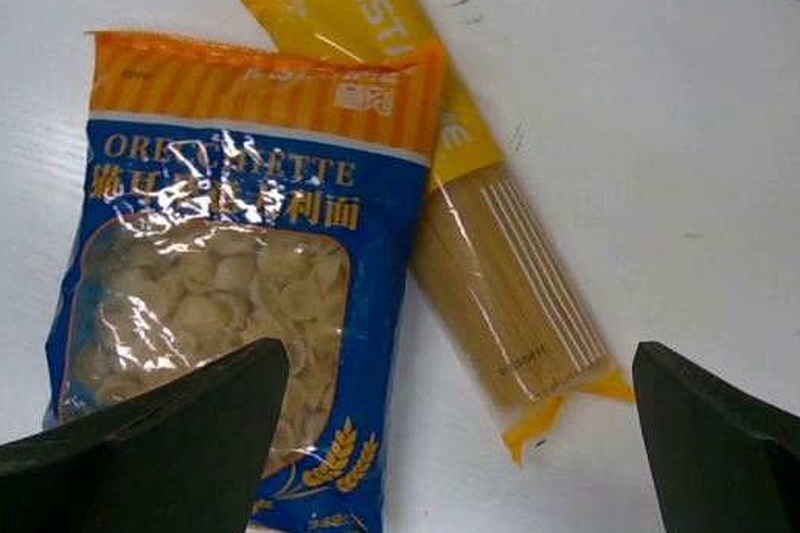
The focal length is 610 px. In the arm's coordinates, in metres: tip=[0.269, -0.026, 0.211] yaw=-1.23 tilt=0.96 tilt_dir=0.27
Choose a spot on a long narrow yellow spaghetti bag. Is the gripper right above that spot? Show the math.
Long narrow yellow spaghetti bag: at (340, 3)
Spot straight below the gripper: (440, 337)
Error right in the picture ≈ -0.057 m
Error up in the picture ≈ 0.181 m
Picture right, in the arm's axes = (cos(yaw), sin(yaw)) = (cos(-1.23), sin(-1.23)) = (0.334, -0.942)
Picture up, in the arm's axes = (-sin(yaw), cos(yaw)) = (0.942, 0.334)
Move = error right * picture right + error up * picture up = -0.057 * (0.334, -0.942) + 0.181 * (0.942, 0.334) = (0.151, 0.114) m
New position = tip + move = (0.269, -0.026) + (0.151, 0.114) = (0.420, 0.088) m
Length of the move = sqrt(0.151^2 + 0.114^2) = 0.189 m
Lined up (within 0.02 m)? 0.189 >= 0.02, so no
